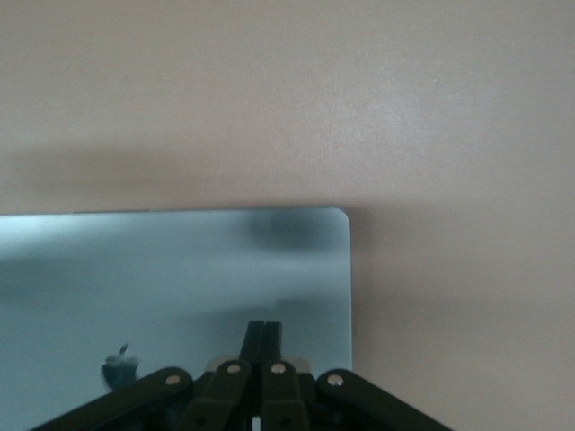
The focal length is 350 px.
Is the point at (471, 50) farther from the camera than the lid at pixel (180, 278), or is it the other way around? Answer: The lid at pixel (180, 278) sits farther back.
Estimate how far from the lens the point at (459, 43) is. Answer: Approximately 0.189 meters.
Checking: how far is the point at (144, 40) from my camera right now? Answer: About 0.211 meters.
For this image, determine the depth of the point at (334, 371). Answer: Approximately 0.113 meters.
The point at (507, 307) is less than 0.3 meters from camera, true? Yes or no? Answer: Yes
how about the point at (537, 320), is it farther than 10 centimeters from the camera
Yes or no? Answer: Yes
